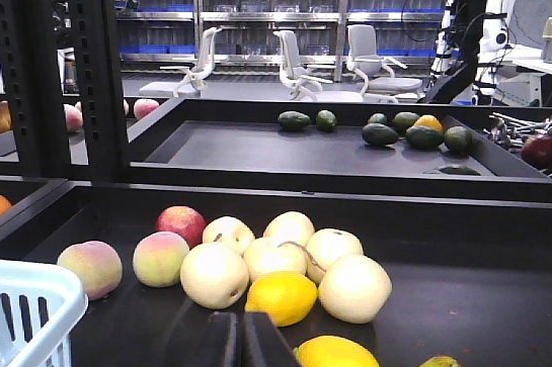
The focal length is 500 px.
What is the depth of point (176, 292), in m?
0.674
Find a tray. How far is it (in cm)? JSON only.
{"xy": [476, 296], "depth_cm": 66.4}
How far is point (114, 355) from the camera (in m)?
0.555
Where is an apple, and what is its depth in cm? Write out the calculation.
Location: (159, 255)
Endpoints: (150, 285), (168, 231)
Size in the image = √((168 - 150)² + (285 - 231)²) = 57 px
Real size ≈ 7.7 cm
Depth = focal length · real size / size in the image = 500 · 7.7 / 57 = 67.5 cm
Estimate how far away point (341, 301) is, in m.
0.577
